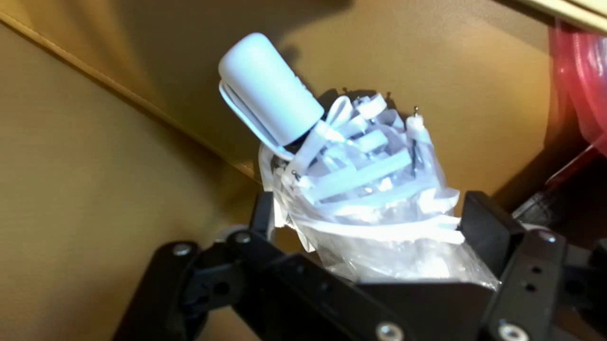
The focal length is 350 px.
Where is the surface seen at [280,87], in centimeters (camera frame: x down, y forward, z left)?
(-4.4, 18.2, 1.3)

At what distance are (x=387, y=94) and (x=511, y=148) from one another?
0.087 metres

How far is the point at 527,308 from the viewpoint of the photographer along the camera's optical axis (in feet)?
0.255

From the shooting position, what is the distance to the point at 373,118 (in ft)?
0.638

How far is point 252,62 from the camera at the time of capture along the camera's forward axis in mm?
177

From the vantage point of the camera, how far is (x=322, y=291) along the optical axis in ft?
0.278

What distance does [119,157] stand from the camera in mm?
222

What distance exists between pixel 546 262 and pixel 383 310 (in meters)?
0.055

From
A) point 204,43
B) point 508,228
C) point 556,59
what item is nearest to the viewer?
point 508,228

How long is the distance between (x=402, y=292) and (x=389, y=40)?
0.160m

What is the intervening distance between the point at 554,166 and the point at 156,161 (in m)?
0.263

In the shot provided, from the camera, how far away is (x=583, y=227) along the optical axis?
21.7 cm

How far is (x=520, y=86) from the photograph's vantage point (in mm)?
205

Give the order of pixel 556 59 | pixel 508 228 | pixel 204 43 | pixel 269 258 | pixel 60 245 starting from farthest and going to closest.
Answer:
pixel 204 43
pixel 556 59
pixel 60 245
pixel 508 228
pixel 269 258

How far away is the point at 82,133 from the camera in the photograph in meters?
0.220

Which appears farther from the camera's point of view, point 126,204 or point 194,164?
point 194,164

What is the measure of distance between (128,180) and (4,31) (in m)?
0.157

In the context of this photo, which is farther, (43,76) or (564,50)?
(43,76)

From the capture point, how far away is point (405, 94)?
219 mm

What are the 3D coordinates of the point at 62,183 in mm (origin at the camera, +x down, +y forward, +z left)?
(6, 183, 127)

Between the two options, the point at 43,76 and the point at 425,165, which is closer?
the point at 425,165

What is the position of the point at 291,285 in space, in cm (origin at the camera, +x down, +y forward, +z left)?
(2.8, 8.6, 0.3)

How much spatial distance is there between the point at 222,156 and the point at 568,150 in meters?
0.239
